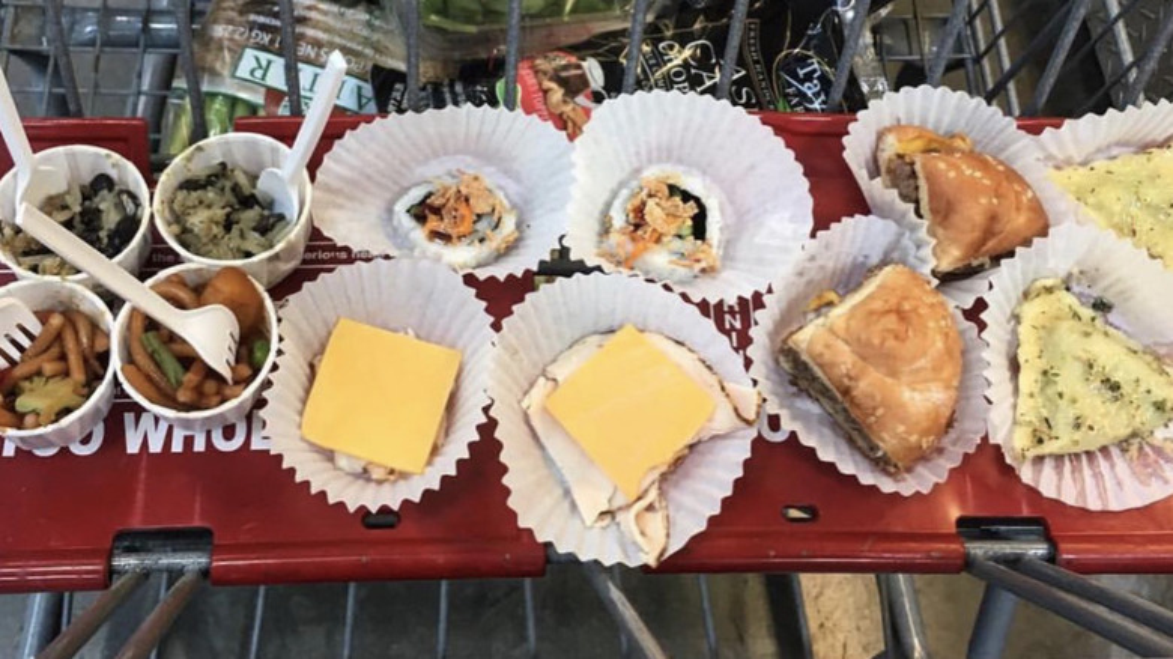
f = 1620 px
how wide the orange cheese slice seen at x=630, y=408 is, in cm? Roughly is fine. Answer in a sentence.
The real-world width of the orange cheese slice seen at x=630, y=408 is close to 5 centimetres.
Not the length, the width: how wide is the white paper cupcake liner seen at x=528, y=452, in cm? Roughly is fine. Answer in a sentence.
Side to side, the width of the white paper cupcake liner seen at x=528, y=452 is about 10 centimetres.
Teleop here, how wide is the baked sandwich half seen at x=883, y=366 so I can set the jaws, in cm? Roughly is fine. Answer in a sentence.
The estimated width of the baked sandwich half seen at x=883, y=366 is 7 centimetres.
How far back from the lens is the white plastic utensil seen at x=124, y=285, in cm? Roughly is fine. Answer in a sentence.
Looking through the camera, the white plastic utensil seen at x=124, y=285 is about 59 centimetres away.
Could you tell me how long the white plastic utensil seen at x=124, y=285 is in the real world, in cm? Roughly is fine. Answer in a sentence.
The estimate for the length of the white plastic utensil seen at x=124, y=285 is 10 centimetres.
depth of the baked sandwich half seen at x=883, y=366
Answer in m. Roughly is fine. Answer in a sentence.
The range from the camera to the baked sandwich half seen at x=883, y=366 is 0.64 metres.
